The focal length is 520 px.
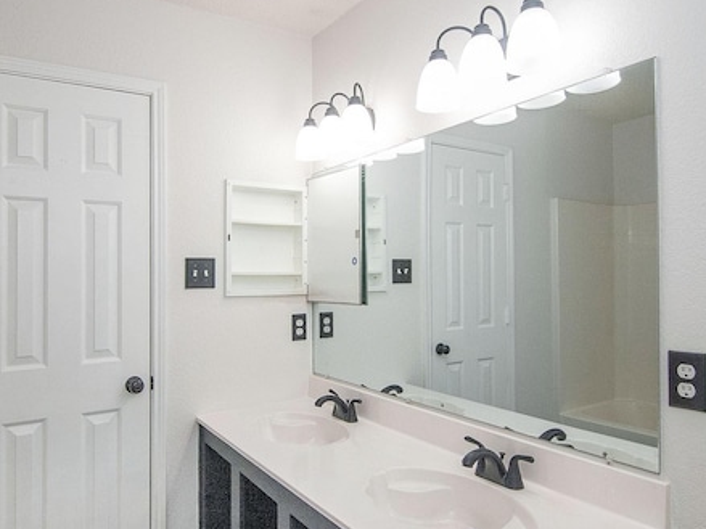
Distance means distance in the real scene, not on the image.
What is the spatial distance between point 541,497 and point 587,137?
926 millimetres

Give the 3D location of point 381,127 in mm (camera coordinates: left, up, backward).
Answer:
(-112, 535, -2059)

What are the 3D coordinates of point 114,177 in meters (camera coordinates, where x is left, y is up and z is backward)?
(0.93, 0.34, -2.01)

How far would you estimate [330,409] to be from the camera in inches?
86.6

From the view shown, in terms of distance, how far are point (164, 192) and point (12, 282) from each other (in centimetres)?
63

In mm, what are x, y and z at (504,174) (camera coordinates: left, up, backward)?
(-458, 272, -1591)

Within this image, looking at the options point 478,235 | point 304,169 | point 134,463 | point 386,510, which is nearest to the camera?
point 386,510

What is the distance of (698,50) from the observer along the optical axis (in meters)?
1.13

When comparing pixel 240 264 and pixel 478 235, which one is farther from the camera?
pixel 240 264

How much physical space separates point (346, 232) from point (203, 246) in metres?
0.61

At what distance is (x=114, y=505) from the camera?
1.96 meters

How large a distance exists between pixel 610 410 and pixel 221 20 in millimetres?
2106

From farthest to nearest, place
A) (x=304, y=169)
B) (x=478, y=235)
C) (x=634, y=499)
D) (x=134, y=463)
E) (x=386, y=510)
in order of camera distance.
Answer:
(x=304, y=169)
(x=134, y=463)
(x=478, y=235)
(x=386, y=510)
(x=634, y=499)

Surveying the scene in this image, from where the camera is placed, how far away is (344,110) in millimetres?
2156

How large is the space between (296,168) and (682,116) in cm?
162

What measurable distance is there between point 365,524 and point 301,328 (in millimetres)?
1315

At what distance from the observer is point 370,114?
6.84 feet

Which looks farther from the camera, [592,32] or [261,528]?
[261,528]

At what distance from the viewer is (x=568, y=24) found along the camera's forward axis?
139 centimetres

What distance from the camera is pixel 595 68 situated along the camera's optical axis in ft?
4.35

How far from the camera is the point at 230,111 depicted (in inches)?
89.7

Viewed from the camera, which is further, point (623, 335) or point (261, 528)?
point (261, 528)

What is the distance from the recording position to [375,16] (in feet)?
6.87
